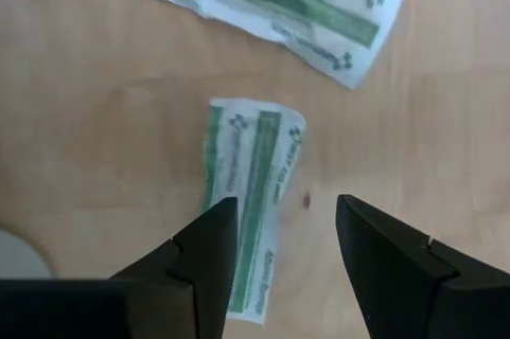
Query: Vertical misalignment, gripper frame, to the green-striped strip @ (268, 118): how much and which way? (in m)
Result: Nudge it 0.027 m up.
Query: Along the approach direction, how far is the green-striped strip @ (268, 118) past the fingertips? (in m)
Result: Looks like 0.012 m.
Query: Which side of the fingers is the green-striped strip @ (268, 118) on, and how far over? (in m)
Result: 0.005 m left or so.
